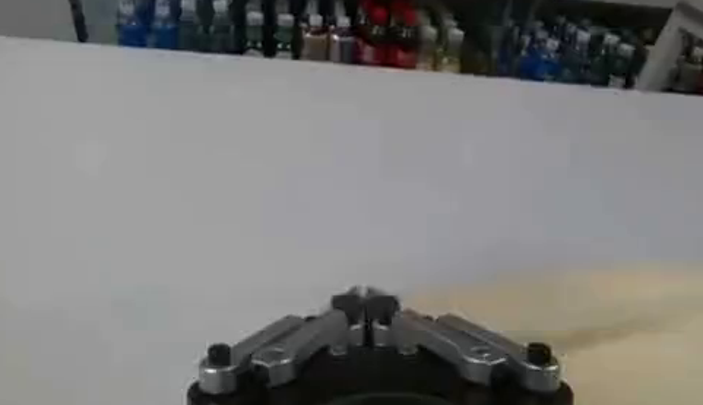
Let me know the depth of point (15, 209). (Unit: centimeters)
around 24.8 centimeters
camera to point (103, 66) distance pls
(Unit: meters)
around 0.383 meters
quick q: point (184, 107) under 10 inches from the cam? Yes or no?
no
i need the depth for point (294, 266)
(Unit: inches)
around 9.8 inches
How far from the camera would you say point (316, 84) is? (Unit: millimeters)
around 411 millimeters
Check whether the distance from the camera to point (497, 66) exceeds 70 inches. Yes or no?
no
